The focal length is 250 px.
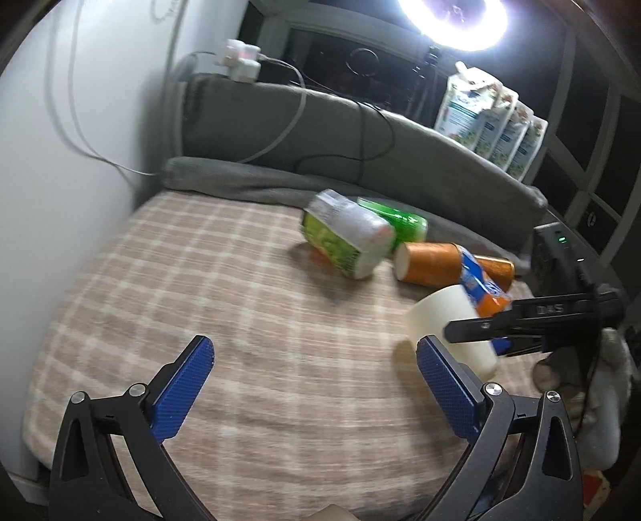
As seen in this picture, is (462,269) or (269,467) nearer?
(269,467)

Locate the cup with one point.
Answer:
[445, 321]

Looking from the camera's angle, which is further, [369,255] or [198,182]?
[198,182]

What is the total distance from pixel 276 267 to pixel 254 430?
0.614 feet

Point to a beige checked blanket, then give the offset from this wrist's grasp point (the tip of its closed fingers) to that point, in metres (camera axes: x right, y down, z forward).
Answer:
(224,305), offset (-0.089, 0.003, 0.100)

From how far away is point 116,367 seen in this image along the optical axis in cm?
14.5

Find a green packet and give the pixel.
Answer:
(341,244)

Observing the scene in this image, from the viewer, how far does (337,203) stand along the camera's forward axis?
0.954 feet

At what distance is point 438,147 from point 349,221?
0.259 metres

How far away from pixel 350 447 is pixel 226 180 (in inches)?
15.52

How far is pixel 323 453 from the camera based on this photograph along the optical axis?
0.149m

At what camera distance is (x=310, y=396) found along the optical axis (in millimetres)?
185

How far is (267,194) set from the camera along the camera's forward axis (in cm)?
38.8

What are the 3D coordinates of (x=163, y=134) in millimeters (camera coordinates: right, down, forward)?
(-294, -255, 360)

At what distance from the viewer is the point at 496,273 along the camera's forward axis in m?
0.333

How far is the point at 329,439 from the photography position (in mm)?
159

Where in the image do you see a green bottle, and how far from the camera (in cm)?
(400, 224), 35.2 cm

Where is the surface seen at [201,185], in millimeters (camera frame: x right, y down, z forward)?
(-190, -135, 365)

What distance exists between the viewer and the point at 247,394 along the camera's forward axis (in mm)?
171

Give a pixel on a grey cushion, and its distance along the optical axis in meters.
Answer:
(320, 132), 0.365 meters

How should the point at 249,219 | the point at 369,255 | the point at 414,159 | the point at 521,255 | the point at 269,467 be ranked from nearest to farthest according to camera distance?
the point at 269,467, the point at 369,255, the point at 249,219, the point at 414,159, the point at 521,255

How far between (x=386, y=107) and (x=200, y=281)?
46.3 cm
